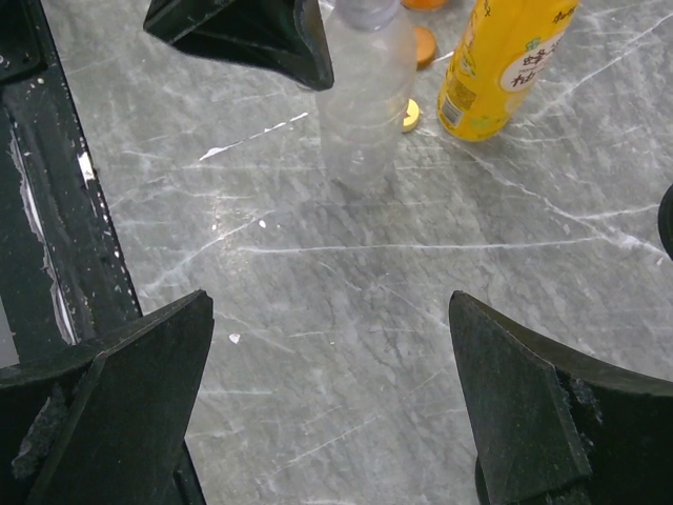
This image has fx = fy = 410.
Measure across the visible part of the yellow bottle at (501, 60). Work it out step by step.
Real span ~ 6.0 cm
Edge pixels: (461, 40), (536, 78)
Apparent span = sqrt((536 - 461)**2 + (78 - 40)**2) = 84 px
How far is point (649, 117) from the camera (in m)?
0.382
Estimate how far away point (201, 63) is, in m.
0.414
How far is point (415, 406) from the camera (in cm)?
35.4
